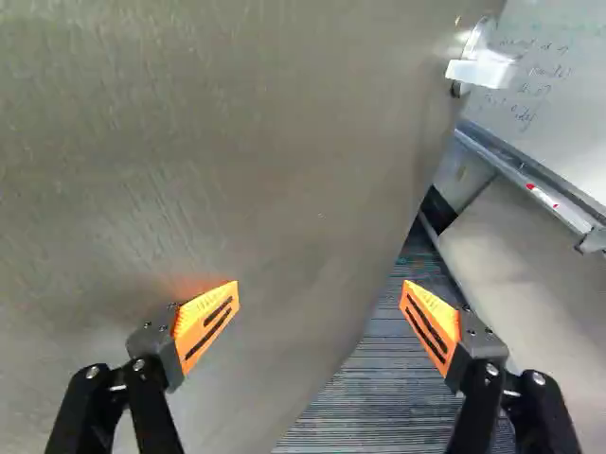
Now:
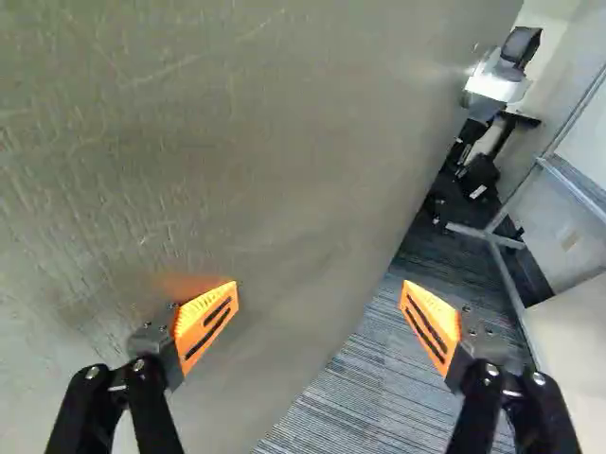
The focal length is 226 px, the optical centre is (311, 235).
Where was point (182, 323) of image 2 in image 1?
moved
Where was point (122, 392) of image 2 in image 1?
on the gripper
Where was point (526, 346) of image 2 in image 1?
[446, 264]
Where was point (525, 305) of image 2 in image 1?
[438, 232]
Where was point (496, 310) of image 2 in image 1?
[418, 243]
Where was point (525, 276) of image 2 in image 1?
[436, 210]
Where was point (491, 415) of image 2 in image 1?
on the gripper
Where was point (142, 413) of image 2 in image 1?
on the gripper
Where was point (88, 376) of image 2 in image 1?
on the gripper
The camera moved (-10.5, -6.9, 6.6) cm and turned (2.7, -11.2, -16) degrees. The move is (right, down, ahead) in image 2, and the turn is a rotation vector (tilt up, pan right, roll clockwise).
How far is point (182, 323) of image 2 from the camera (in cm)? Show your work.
Same point in image 1: it moved, so can't triangulate
Depth ≈ 12.7 cm
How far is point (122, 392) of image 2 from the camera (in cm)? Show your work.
Same point in image 1: it moves with the camera, so can't triangulate
Depth ≈ 9.9 cm
